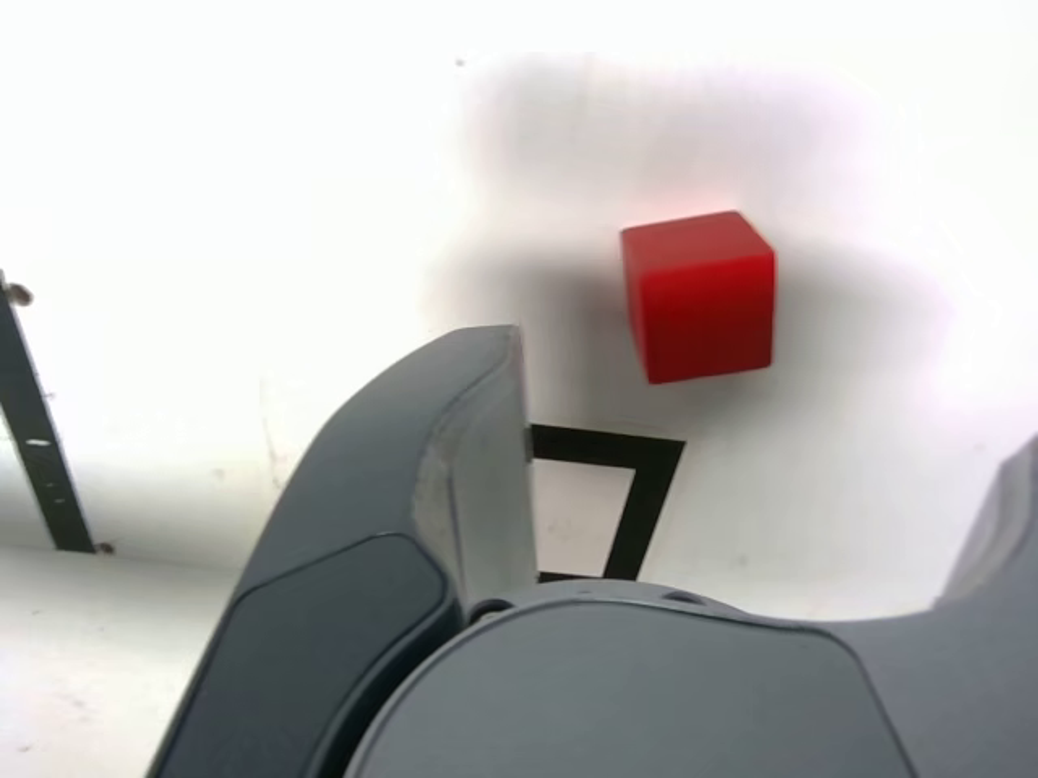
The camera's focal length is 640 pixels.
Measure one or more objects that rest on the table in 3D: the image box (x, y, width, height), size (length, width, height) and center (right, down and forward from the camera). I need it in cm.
- red cube: [621, 211, 154, 173]; [4.2, 4.1, 4.0]; [5.6, -3.3, 21.1] cm

